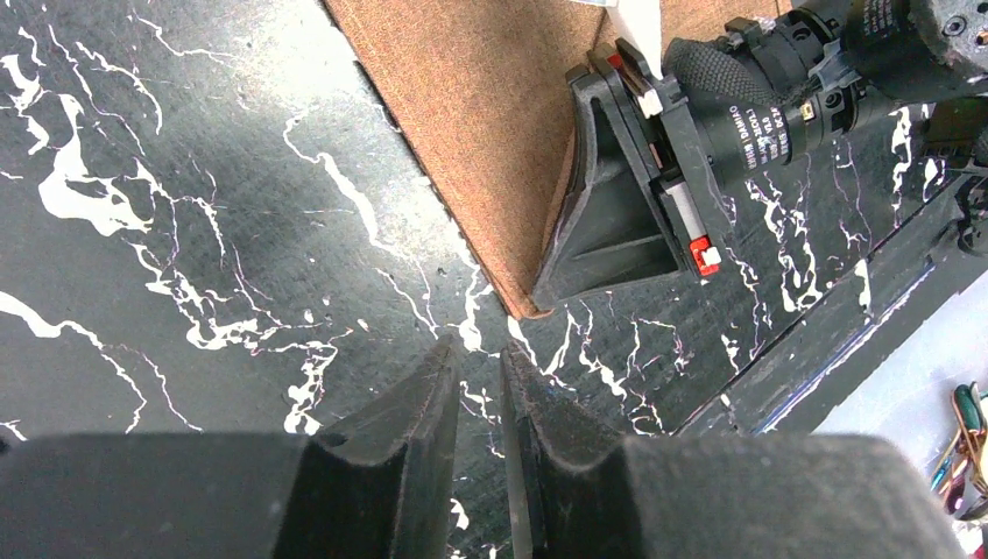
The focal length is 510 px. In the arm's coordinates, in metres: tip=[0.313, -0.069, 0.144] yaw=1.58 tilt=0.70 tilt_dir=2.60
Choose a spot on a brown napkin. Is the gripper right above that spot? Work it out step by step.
Brown napkin: pixel (467, 61)
Where the gripper would land: (380, 251)
Offset right in the image: about 0.048 m
Offset up in the image: about 0.094 m
Image right, in the arm's axes = (cos(yaw), sin(yaw)) = (cos(1.58), sin(1.58)) = (-0.009, 1.000)
Image up, in the arm's axes = (-sin(yaw), cos(yaw)) = (-1.000, -0.009)
Move = offset right * image right + offset up * image up = 0.048 * (-0.009, 1.000) + 0.094 * (-1.000, -0.009) = (-0.094, 0.047) m
Goal = tip + move = (0.313, -0.069) + (-0.094, 0.047) = (0.219, -0.022) m
Length of the move = sqrt((-0.094)^2 + 0.047^2) = 0.105 m
Lined up (within 0.02 m)? 0.105 >= 0.02, so no
